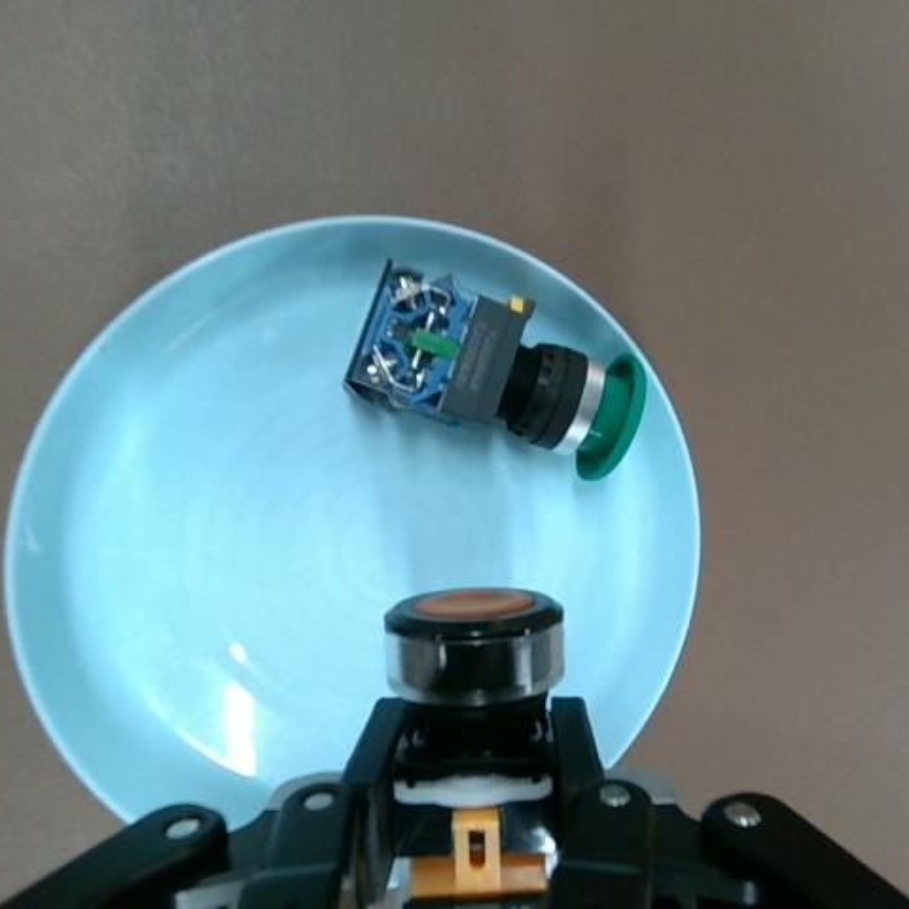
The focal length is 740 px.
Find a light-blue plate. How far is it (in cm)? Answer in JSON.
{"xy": [222, 519], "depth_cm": 20.2}
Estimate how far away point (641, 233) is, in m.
0.233
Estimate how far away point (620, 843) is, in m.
0.101
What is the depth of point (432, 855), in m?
0.125
